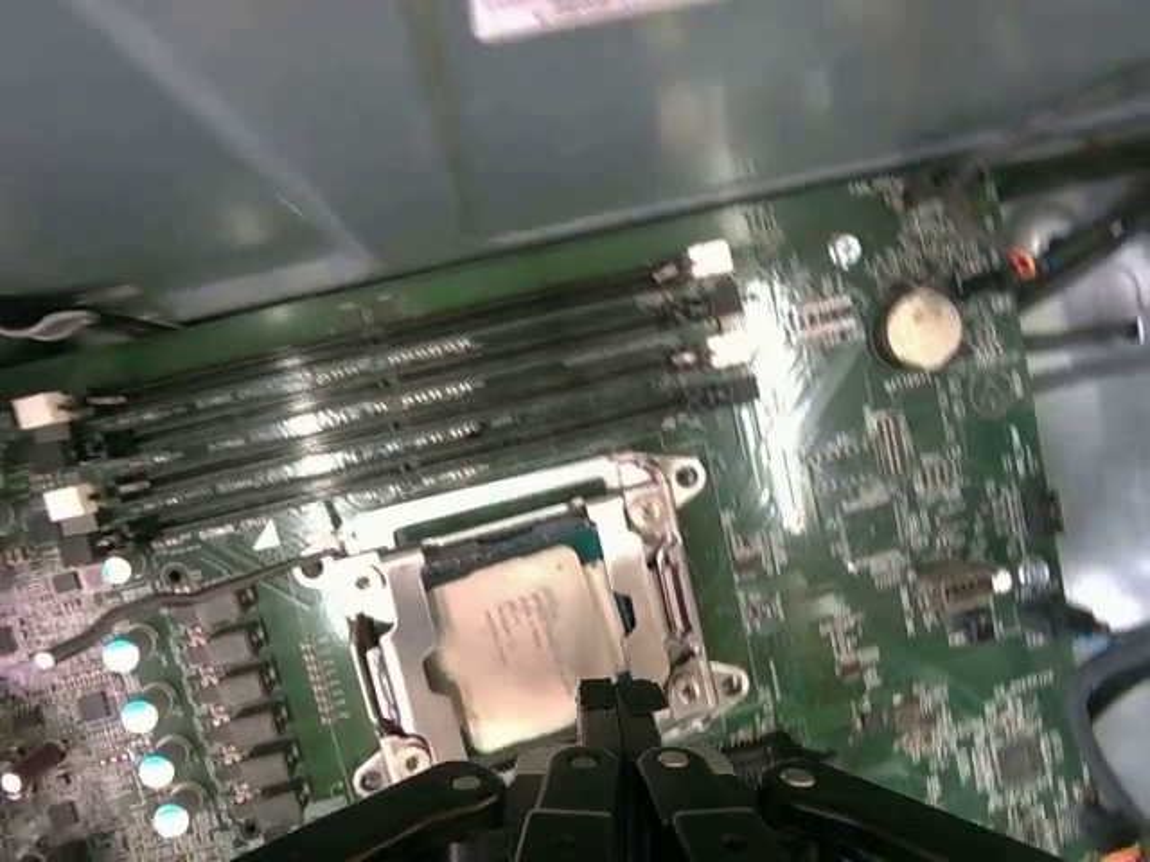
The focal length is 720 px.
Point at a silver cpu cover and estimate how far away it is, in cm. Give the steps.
Position in the image: (486, 618)
Endpoints: (354, 654), (688, 585)
Size in the image = sqrt((688 - 354)**2 + (654 - 585)**2) = 341 px
Real size ~ 8.2 cm
Distance from the camera = focal length * real size / size in the image = 720 * 8.2 / 341 = 17.3 cm
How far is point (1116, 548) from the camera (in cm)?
20.8
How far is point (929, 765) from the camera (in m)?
0.19
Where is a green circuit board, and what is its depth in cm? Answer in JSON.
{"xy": [865, 471], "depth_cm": 18.4}
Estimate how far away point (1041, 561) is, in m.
0.19
